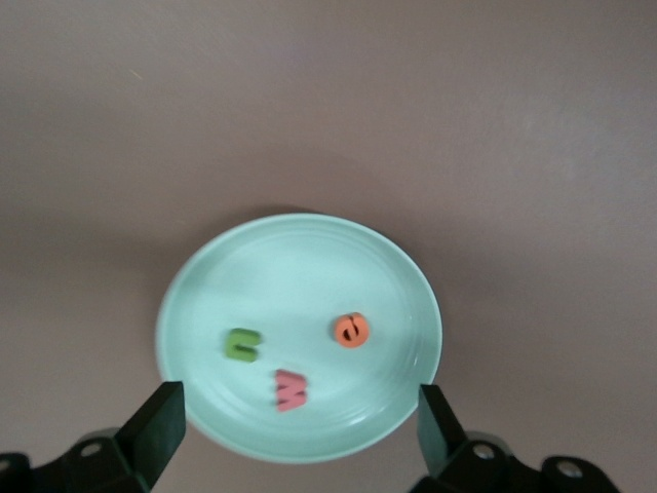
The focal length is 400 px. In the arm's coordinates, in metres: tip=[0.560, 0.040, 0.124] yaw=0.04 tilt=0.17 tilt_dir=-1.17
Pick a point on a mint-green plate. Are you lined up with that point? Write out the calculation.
Mint-green plate: pixel (279, 276)
Where the gripper would land: (303, 282)
Offset right in the picture ≈ -0.017 m
Offset up in the picture ≈ 0.005 m
Picture right, in the arm's axes = (cos(yaw), sin(yaw)) = (cos(0.04), sin(0.04)) = (0.999, 0.040)
Picture up, in the arm's axes = (-sin(yaw), cos(yaw)) = (-0.040, 0.999)
Move = offset right × picture right + offset up × picture up = -0.017 × (0.999, 0.040) + 0.005 × (-0.040, 0.999) = (-0.017, 0.004) m
New position = tip + move = (0.560, 0.040) + (-0.017, 0.004) = (0.543, 0.044) m
Distance to move = √((-0.017)² + 0.004²) = 0.017 m
Lined up (within 0.02 m)? 0.017 < 0.02, so yes
